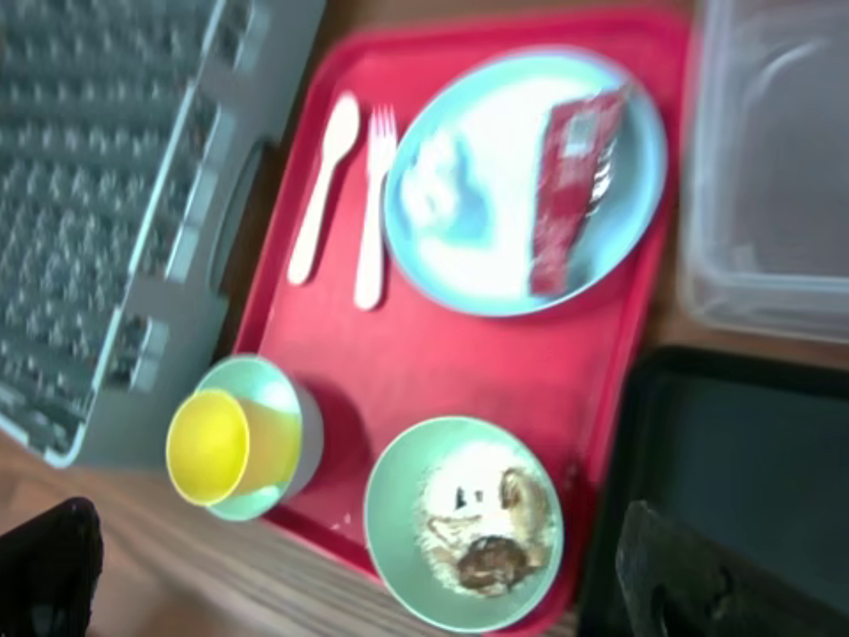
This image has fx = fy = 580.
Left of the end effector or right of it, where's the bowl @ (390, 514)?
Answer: right
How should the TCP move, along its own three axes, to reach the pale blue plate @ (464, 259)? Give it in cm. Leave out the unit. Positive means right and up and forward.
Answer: +7.2, -6.0, +31.3
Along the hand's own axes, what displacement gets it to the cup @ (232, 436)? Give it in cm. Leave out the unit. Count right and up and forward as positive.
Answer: -9.2, -17.6, +26.4
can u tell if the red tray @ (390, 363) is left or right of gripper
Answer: right
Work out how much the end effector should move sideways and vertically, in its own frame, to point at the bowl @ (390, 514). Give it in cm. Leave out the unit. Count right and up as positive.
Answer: +1.9, -19.8
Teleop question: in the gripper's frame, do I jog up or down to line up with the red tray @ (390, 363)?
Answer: down
